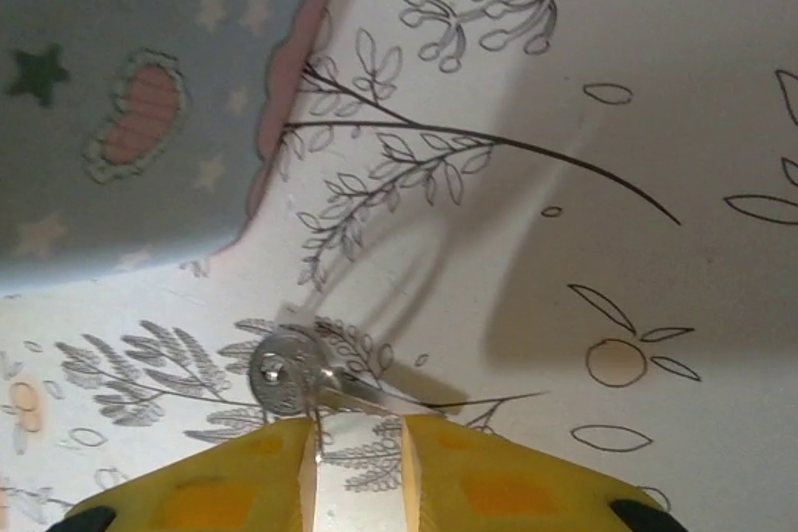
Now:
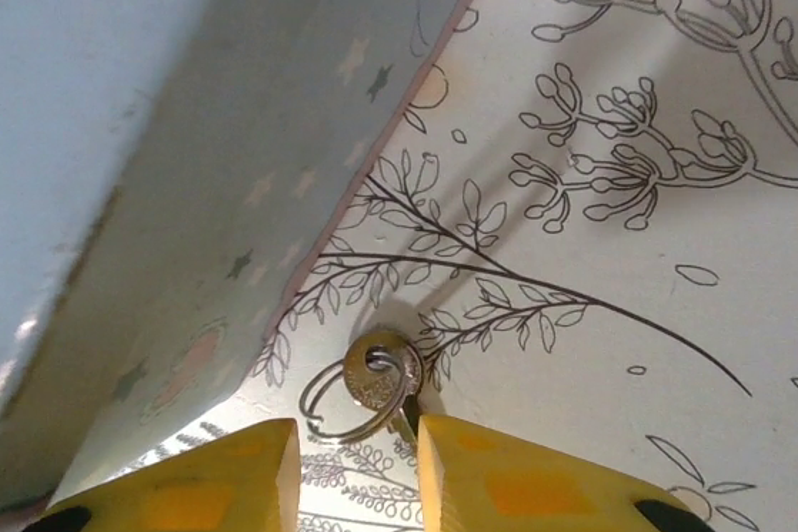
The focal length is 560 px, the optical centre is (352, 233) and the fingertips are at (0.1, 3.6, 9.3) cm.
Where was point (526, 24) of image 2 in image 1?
out of view
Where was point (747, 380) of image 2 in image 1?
[674, 207]
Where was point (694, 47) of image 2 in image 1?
out of view
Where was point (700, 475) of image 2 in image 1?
[630, 324]
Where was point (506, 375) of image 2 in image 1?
[417, 237]
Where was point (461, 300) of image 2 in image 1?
[365, 160]
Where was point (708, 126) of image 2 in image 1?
out of view
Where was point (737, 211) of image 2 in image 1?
[646, 13]
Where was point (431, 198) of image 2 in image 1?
[327, 56]
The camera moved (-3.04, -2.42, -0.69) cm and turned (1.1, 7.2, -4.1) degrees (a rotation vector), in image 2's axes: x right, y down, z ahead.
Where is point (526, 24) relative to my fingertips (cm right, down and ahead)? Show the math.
Same point in image 1: out of view, so can't triangulate
Depth ~ 10.1 cm
Right of the camera = (x - centre x) * depth / focal length = (526 - 352) * 10.1 / 560 = 3.1 cm
Down from the camera = (y - centre y) * depth / focal length = (24 - 233) * 10.1 / 560 = -3.8 cm
Offset = (right, down, depth) - fingertips = (3.1, -3.8, 10.1) - (0.1, 3.6, 9.3) = (3.0, -7.4, 0.8) cm
Between the fingers? no
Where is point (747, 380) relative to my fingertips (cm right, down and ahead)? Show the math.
Same point in image 1: (674, 207)
Lens distortion: small
Corrected for the turn = (674, 207) rotated by (-1.1, -7.2, 4.1) degrees = (587, 238)
Disparity in x = 587 - 747 = -160 px
Pixels from centre = 587 - 352 = 235 px
Depth = (focal length * move right - pixels from centre * move ahead) / disparity = (560 * (-3.04) - 235 * (-0.69)) / (-160) = (-1702.4 - (-162.15)) / (-160) = -1540.25 / (-160) = 9.6 cm
Right of the camera = (x - centre x) * depth / focal length = (747 - 352) * 9.6 / 560 = 6.8 cm
Down from the camera = (y - centre y) * depth / focal length = (380 - 233) * 9.6 / 560 = 2.5 cm
Offset = (right, down, depth) - fingertips = (6.8, 2.5, 9.6) - (0.1, 3.6, 9.3) = (6.7, -1.1, 0.3) cm
Between the fingers? no
